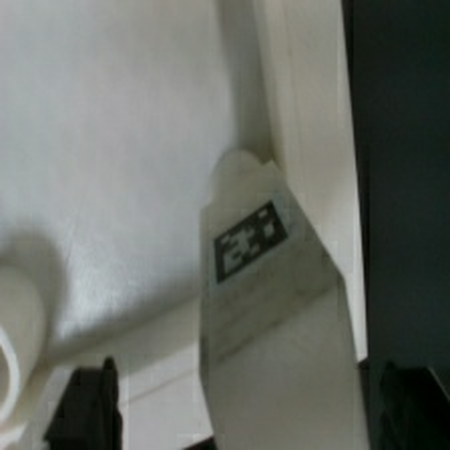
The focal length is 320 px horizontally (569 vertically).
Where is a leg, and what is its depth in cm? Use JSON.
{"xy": [272, 302], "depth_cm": 6.9}
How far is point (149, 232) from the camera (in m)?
0.150
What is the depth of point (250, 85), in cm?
14.1
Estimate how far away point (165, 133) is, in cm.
14.2
